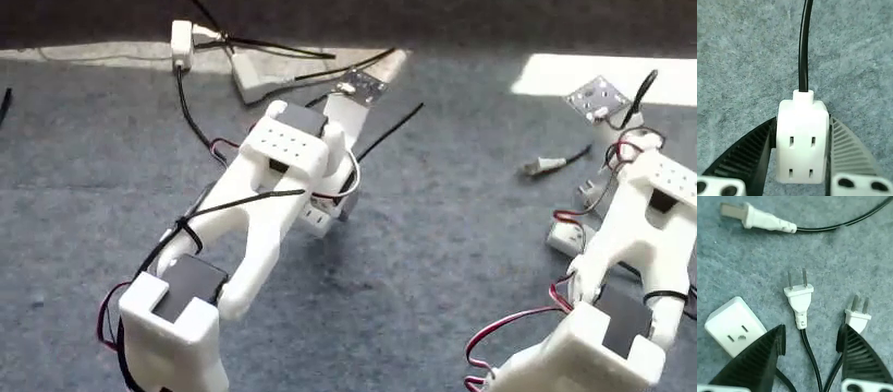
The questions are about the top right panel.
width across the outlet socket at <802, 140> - 30 mm.
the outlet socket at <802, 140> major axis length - 56 mm.
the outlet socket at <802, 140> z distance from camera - 110 mm.
